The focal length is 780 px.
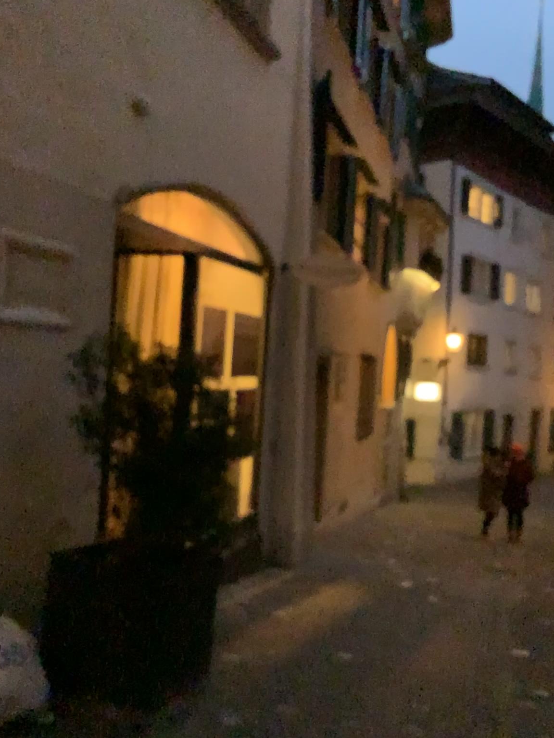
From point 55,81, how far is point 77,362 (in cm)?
129

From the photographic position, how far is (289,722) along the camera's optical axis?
3361mm

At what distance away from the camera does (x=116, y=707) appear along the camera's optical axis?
3303 mm

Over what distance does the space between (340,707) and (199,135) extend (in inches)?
132

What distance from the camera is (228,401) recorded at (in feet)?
12.8

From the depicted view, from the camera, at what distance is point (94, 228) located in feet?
13.1

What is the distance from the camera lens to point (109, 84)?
13.1 ft

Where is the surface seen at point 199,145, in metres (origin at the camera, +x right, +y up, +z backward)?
(-0.48, 1.39, -4.87)

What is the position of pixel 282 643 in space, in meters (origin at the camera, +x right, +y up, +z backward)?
(0.03, -1.56, -4.43)

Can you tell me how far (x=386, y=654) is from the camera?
4.46 metres

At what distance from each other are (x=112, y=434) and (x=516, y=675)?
8.54ft

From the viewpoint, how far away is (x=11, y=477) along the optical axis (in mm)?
3483

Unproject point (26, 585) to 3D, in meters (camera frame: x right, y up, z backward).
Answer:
(-1.17, -1.01, -3.69)

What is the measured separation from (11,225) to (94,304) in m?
0.76

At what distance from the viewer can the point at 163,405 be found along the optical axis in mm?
3572

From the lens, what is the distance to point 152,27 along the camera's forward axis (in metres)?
4.36
